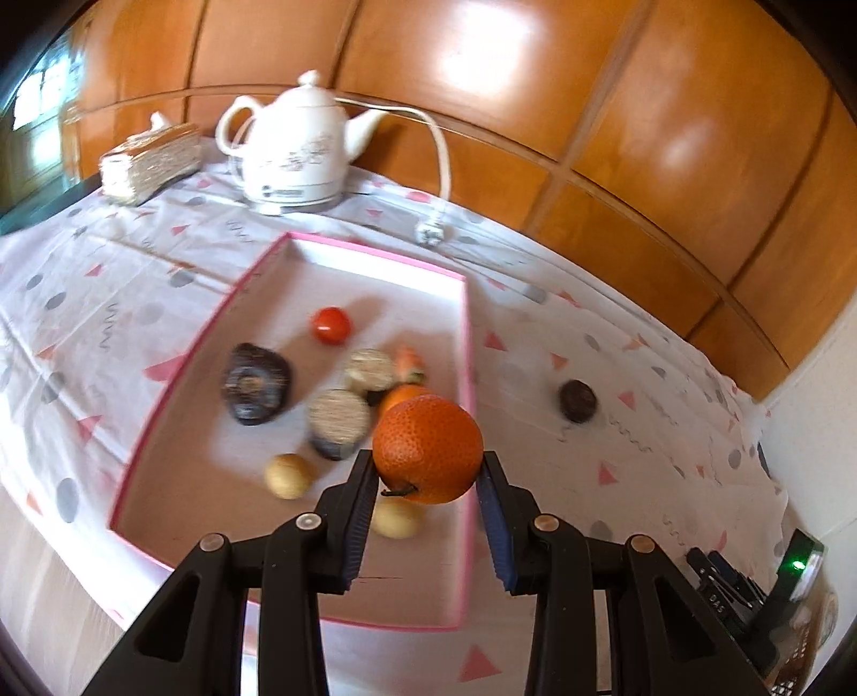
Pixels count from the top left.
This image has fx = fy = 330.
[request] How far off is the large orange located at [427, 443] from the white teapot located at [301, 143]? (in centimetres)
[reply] 38.2
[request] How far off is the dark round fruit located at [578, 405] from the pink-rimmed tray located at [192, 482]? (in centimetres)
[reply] 30.6
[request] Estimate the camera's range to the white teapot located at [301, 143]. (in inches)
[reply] 11.8
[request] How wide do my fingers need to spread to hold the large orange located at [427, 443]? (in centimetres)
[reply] 3.8
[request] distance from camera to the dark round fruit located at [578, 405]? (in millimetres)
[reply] 277
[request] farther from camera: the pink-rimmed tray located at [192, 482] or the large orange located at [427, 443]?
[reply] pink-rimmed tray
